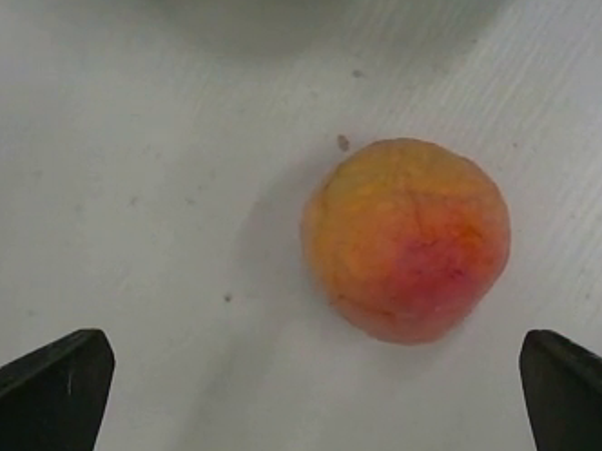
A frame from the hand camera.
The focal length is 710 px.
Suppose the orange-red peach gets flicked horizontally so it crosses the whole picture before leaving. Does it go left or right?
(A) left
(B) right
A

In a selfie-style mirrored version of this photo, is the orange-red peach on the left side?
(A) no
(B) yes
B

